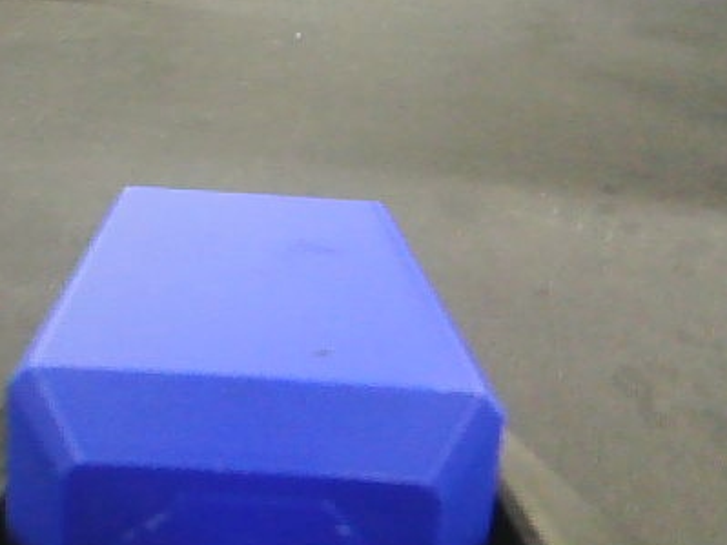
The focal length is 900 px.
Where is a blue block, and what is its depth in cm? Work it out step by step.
Pixel: (250, 396)
Edge pixels: (10, 427), (498, 444)
Apparent size = √((498 − 10)² + (444 − 427)²) = 488 px
Actual size ≈ 4.8 cm
Distance from the camera = focal length × actual size ÷ apparent size = 900 × 4.8 ÷ 488 = 8.9 cm
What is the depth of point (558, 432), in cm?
44.6
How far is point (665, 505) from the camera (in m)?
0.408
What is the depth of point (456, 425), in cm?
8.7
